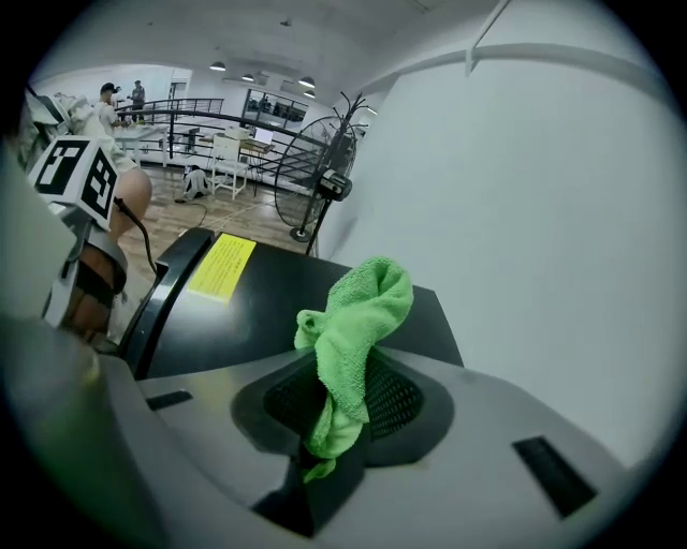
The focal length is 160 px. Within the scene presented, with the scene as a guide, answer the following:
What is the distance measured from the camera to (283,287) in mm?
152

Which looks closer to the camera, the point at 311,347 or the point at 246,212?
the point at 311,347

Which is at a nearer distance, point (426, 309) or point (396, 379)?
point (396, 379)

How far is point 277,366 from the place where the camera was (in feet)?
0.234

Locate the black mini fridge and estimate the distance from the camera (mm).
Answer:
(269, 306), 135 mm

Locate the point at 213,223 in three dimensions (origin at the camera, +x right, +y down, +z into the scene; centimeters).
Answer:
(-156.8, -55.4, 155.2)

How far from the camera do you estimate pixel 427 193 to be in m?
0.607

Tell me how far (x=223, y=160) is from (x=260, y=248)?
283.4 cm

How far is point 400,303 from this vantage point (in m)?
0.107

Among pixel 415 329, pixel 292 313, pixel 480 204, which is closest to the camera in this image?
pixel 292 313

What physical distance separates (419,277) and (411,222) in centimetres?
25.3

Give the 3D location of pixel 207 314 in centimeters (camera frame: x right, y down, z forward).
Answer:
(-11.2, 3.6, 10.5)

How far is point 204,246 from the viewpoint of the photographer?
5.49 inches

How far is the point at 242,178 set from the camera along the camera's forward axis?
223.4 centimetres

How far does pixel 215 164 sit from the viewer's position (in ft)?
5.478

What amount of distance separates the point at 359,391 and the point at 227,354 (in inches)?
3.88

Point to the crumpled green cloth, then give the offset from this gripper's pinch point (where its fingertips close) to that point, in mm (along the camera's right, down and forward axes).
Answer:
[360, 316], offset (16, -23, -5)

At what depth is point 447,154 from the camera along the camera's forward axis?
0.521 meters

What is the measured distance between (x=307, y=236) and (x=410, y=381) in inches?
87.41
